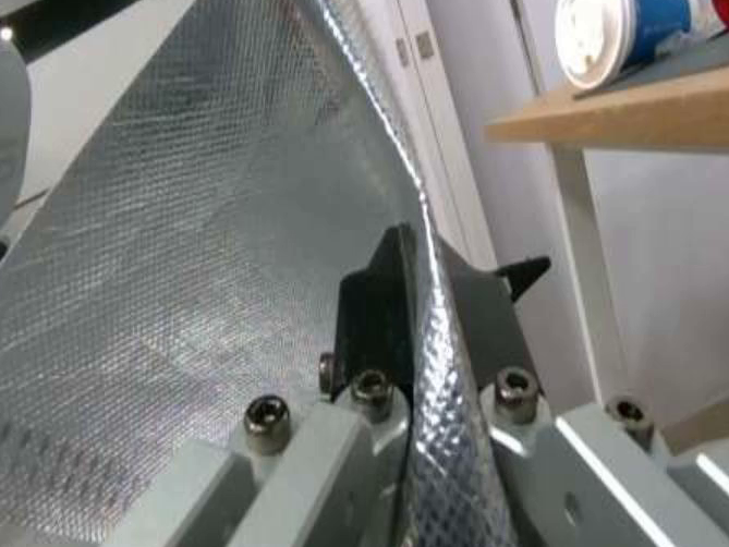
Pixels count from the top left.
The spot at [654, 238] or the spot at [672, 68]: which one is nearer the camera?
That would be the spot at [672, 68].
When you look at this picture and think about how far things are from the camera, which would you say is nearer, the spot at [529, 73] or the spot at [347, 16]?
The spot at [347, 16] is nearer.
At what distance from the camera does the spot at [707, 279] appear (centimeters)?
Approximately 127.4 cm.
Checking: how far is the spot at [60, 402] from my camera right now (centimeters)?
16.6 cm from the camera.
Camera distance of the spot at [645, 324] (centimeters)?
Its depth is about 129.0 cm.
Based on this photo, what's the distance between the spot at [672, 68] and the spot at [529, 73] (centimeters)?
It's about 83.2 cm.
